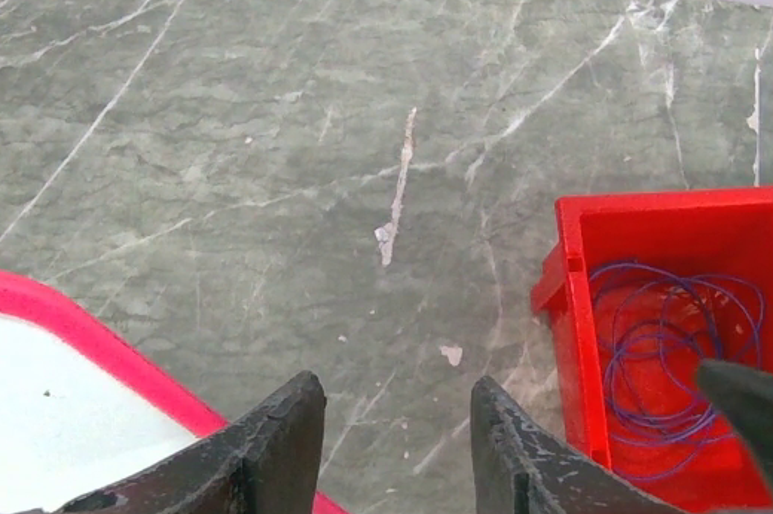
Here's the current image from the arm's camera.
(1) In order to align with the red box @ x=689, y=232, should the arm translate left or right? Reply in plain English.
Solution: Right, no doubt.
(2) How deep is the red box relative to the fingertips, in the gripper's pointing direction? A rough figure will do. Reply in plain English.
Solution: 17 centimetres ahead.
